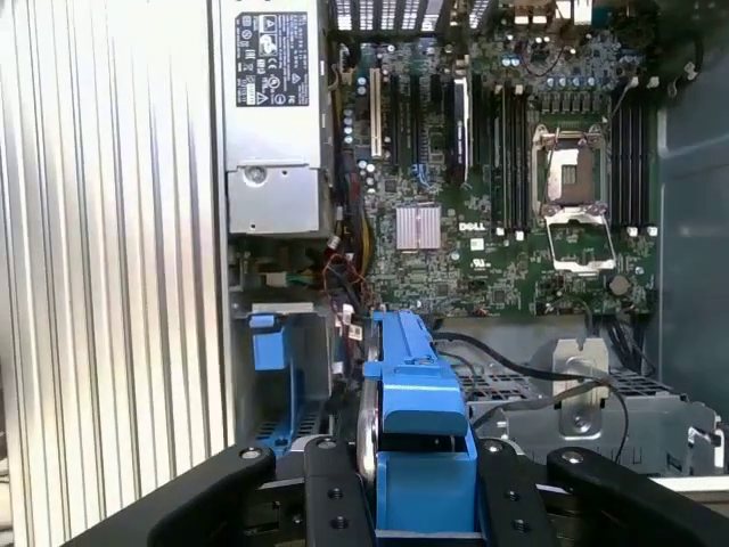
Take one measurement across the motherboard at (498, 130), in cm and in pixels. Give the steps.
True size ≈ 28.9 cm
Opposite edges: (496, 31), (503, 315)
Size in the image = √((503 − 496)² + (315 − 31)²) = 284 px
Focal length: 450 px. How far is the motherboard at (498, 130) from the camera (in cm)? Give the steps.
Depth = focal length × true size / size in the image = 450 × 28.9 / 284 = 45.8 cm
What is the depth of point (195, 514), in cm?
8.9
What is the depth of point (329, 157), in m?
0.365
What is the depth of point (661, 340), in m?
0.467
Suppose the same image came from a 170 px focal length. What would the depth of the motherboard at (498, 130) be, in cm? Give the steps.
Depth = focal length × true size / size in the image = 170 × 28.9 / 284 = 17.3 cm
